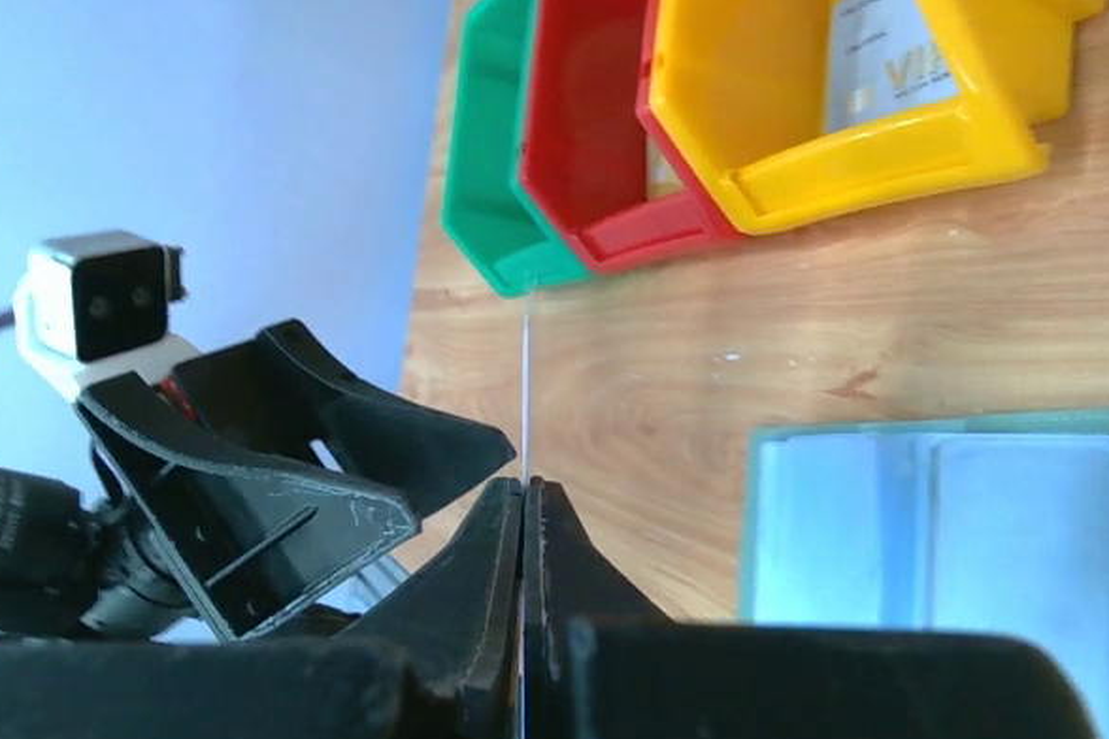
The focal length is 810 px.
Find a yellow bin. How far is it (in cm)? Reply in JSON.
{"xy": [749, 4], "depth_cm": 31.1}
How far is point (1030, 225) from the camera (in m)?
0.247
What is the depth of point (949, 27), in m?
0.206
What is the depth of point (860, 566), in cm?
28.0
